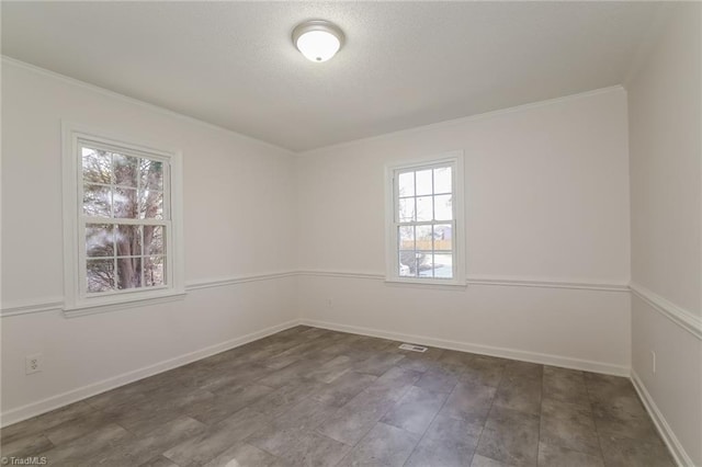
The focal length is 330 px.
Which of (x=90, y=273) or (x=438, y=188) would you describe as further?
(x=438, y=188)

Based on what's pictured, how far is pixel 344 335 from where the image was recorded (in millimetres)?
4383

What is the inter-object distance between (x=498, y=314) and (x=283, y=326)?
9.40 ft

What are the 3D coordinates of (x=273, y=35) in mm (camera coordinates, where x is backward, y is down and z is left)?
(-2158, -1310, 512)

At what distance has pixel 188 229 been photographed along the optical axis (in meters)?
3.55

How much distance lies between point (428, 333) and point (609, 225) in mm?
2147

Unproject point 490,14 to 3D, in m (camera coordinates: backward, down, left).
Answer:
(-1.99, -1.33, -0.85)

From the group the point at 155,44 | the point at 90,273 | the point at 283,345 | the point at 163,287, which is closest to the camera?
the point at 155,44

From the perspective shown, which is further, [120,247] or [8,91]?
[120,247]

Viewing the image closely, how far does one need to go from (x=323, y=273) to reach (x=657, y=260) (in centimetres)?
363

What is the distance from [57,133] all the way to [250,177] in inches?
77.2

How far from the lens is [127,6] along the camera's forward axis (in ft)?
6.16

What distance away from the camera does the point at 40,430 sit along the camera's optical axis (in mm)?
2260

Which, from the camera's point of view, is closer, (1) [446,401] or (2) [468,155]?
(1) [446,401]

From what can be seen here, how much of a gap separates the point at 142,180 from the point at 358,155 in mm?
2578

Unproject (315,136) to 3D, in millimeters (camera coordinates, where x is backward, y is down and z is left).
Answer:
(-4293, -1278, 469)

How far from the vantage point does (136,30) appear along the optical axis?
2.09m

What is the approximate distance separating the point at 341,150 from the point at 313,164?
53cm

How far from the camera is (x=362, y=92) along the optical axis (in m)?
3.03

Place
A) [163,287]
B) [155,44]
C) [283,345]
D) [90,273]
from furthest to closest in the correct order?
[283,345] → [163,287] → [90,273] → [155,44]

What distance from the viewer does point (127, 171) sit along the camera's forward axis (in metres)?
3.13

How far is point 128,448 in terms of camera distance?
2.04 meters

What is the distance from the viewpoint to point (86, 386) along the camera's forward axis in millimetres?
2729
